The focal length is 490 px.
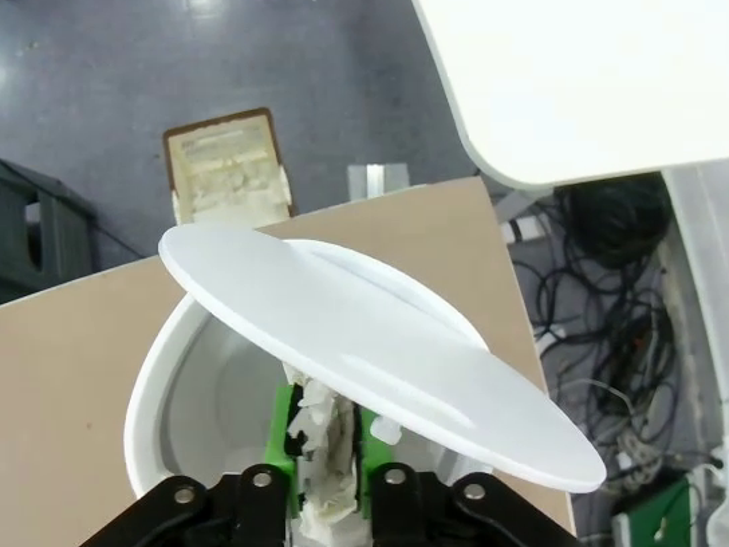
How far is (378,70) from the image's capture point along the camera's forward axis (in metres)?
1.294

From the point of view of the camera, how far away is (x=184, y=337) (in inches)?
6.55

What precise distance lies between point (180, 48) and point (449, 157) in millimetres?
831

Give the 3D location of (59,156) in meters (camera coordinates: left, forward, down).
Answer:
(0.848, 1.151, -0.333)

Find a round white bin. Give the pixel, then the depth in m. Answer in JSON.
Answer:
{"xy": [148, 401], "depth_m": 0.160}

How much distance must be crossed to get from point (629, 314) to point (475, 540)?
4.428ft

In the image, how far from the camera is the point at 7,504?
257 mm

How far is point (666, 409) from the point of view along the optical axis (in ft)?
3.943

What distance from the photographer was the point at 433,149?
1.275m

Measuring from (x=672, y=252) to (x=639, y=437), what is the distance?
0.544m

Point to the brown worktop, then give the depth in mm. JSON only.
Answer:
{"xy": [18, 418], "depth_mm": 268}

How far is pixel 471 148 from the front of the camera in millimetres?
340

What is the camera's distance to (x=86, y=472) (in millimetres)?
270

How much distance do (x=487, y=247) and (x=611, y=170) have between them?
0.428 feet

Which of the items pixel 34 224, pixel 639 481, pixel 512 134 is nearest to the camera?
pixel 512 134

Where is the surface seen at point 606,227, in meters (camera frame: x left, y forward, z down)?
(-0.636, 1.172, -0.122)

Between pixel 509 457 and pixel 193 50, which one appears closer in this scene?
pixel 509 457

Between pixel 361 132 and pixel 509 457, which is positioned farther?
pixel 361 132

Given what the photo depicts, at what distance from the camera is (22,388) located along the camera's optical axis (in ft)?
0.892
